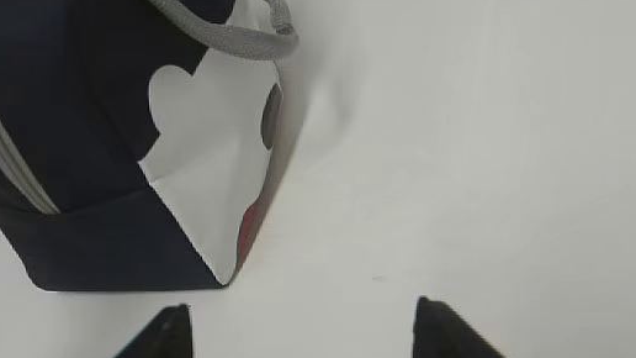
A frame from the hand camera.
[request] How far must the fingertips go to be at the bag at (96, 88) (cm)? Tell me briefly.
[reply] Approximately 20.5 cm.
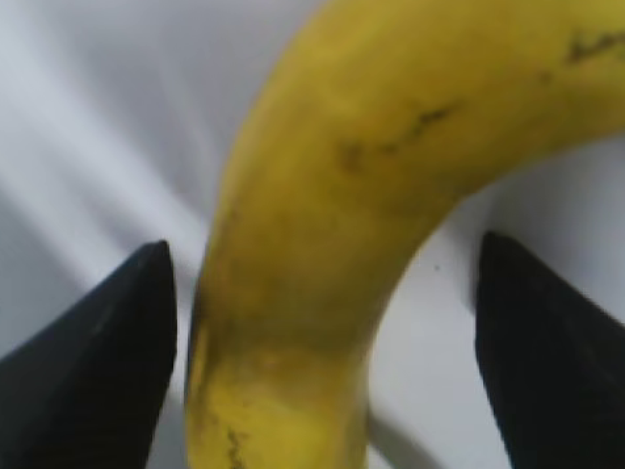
[request] How far must the fingertips go to be at the banana (cm)? Tell me briefly.
[reply] Approximately 6.7 cm.
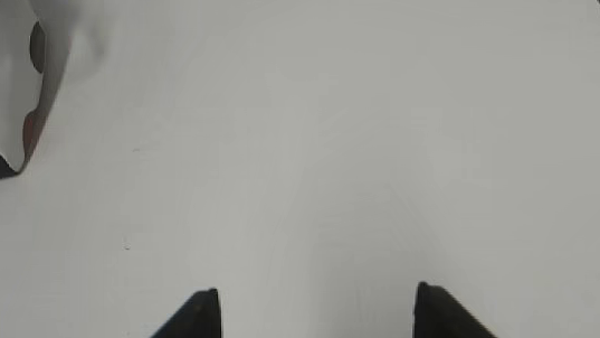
[request] How far must the fingertips go to be at the bag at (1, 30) (cm)? Tell me briefly.
[reply] Approximately 43.8 cm.
